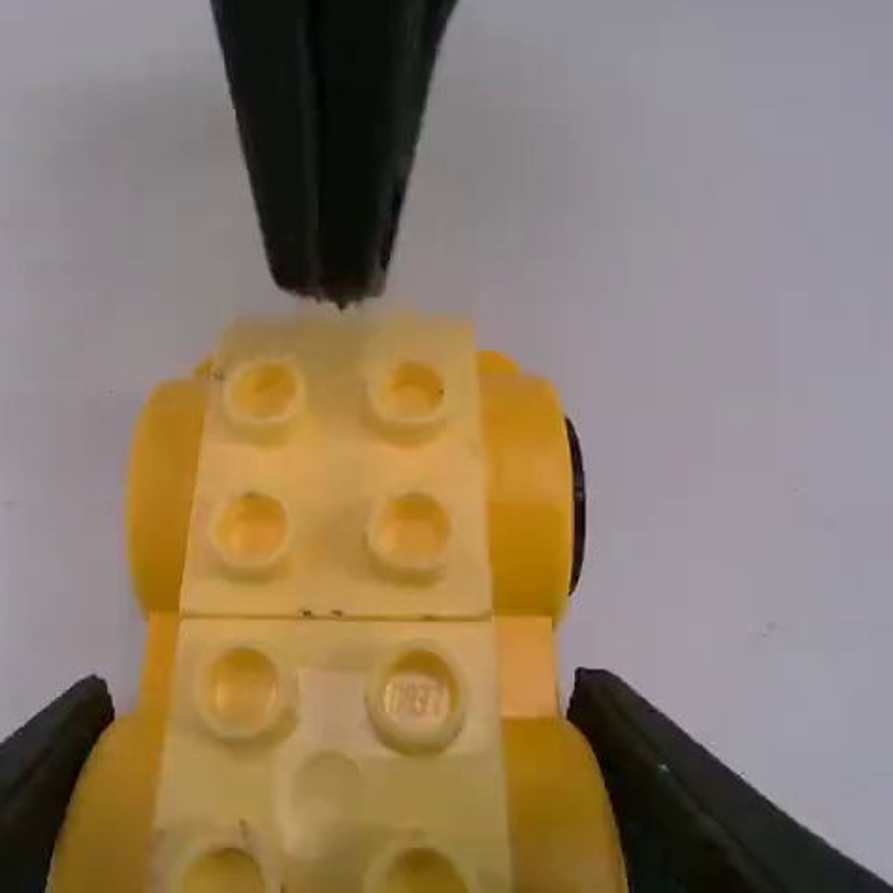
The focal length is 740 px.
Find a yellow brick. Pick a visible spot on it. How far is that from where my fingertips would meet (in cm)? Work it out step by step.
Where the fingertips would meet: at (345, 715), depth ≈ 9.5 cm
Yellow brick: at (340, 479), depth ≈ 7.7 cm
Forward = object depth − fingertip depth = 7.7 − 9.5 = -1.8 cm
Right of the fingertips ≈ -0.1 cm
Down from the fingertips ≈ -3.1 cm
Straight-line distance = √(forward² + right² + down²) = √((-1.8)² + (-0.1)² + (-3.1)²) = 3.6 cm
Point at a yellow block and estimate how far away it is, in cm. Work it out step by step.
Position in the image: (332, 750)
Edges: (164, 754), (501, 759)
Apparent size = √((501 − 164)² + (759 − 754)²) = 337 px
Real size ≈ 3.0 cm
Depth = focal length × real size ÷ apparent size = 740 × 3.0 ÷ 337 = 6.6 cm
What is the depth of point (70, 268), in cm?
15.1
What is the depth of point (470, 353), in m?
0.084
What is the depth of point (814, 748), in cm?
10.3
